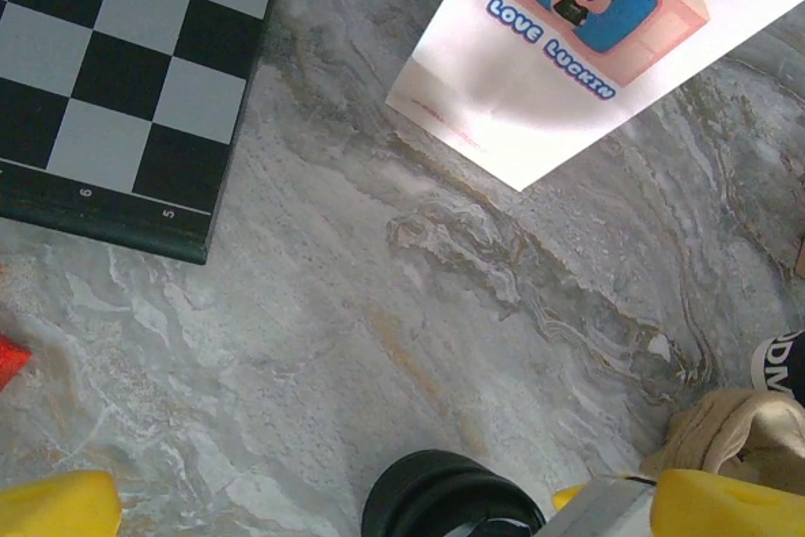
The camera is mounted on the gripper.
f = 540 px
1. Judging by the camera view, is the paper bag @ [547, 56] farther away than 10 cm from the gripper's fingertips, straight-line? Answer in JSON.
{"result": true}
2. If the paper bag @ [547, 56] were picked up and set down at the checkerboard @ [84, 97], which way would it have moved across the image: left or right? Answer in JSON.
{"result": "left"}
